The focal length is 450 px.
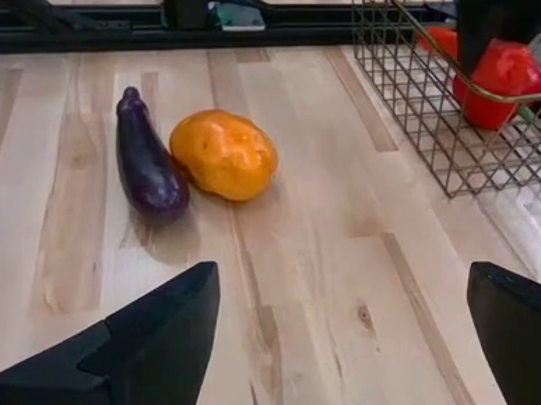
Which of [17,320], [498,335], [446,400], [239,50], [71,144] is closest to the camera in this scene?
[498,335]

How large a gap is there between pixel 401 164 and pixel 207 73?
0.775 feet

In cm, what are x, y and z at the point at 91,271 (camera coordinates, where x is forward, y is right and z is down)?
(32.5, -12.3, 4.8)

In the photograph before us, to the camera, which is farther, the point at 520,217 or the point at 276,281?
the point at 520,217

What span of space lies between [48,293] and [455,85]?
0.420 meters

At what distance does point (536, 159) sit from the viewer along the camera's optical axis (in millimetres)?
431

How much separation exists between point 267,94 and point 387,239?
21.7 cm

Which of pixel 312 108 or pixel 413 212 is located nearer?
pixel 413 212

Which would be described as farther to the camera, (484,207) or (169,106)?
(169,106)

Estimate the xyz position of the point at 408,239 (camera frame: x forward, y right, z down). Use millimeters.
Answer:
(356, 111, 30)

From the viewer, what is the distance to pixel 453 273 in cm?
33.4

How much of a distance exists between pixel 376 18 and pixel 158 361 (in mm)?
596

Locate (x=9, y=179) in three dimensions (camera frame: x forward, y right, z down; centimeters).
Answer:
(38.2, -20.8, -1.8)

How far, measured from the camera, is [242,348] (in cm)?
28.9

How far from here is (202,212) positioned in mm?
366

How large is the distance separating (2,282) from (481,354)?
12.71 inches

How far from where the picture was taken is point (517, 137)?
456 millimetres

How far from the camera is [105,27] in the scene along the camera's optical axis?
1.685 feet

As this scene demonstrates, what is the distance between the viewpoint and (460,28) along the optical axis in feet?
1.148

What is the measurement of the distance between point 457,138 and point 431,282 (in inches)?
7.10

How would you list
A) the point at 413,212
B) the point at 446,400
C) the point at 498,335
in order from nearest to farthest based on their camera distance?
1. the point at 498,335
2. the point at 446,400
3. the point at 413,212

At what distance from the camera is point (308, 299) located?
31.5 centimetres

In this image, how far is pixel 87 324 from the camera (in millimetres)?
297
